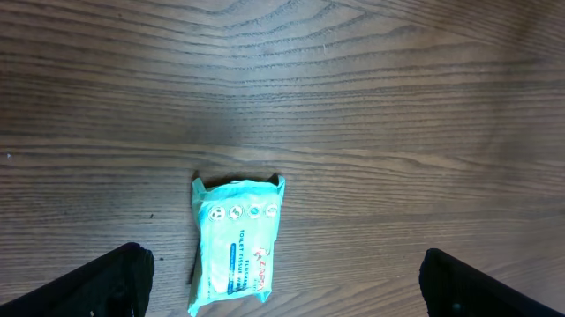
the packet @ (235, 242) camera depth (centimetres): 23.7
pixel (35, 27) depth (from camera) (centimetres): 17.3
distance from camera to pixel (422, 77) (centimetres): 27.6
